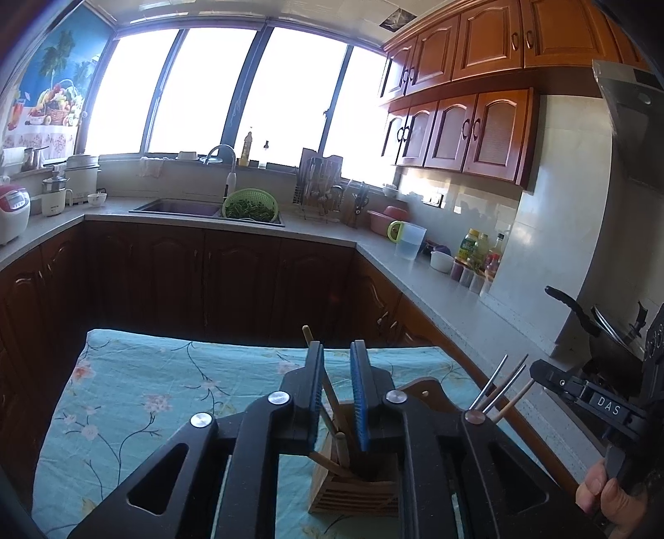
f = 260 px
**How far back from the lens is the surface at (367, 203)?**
~1.804 m

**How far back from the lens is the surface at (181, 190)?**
~1.492 m

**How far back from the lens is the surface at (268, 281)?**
~1.280 m

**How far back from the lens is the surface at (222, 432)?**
~0.067 m

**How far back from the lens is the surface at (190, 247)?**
~1.097 m

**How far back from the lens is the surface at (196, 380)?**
~0.340 m

